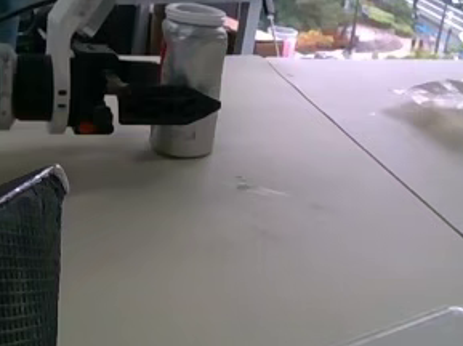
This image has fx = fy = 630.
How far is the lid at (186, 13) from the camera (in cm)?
48.1
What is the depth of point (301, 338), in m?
0.29
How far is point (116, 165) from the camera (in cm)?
43.7
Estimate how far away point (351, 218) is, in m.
0.41
